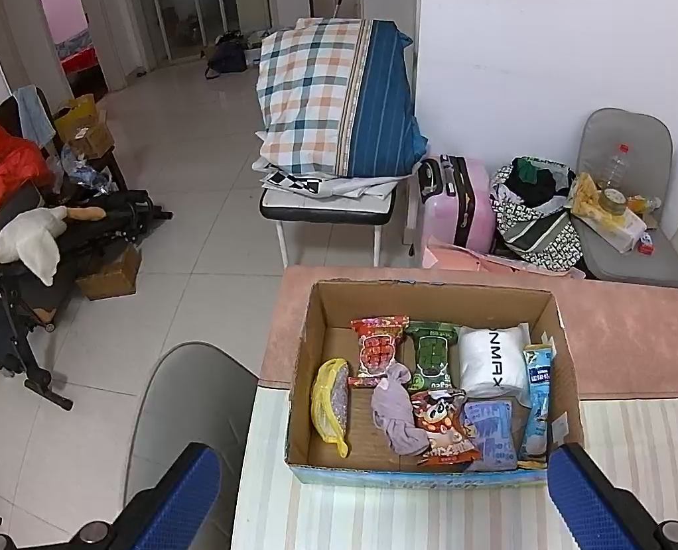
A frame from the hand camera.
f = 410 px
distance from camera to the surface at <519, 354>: 50.2 centimeters.
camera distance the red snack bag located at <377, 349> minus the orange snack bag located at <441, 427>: 8.3 centimeters.
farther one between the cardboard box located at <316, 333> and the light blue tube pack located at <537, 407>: The cardboard box.
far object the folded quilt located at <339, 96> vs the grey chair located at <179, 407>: The folded quilt.
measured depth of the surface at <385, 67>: 119.3 centimeters.
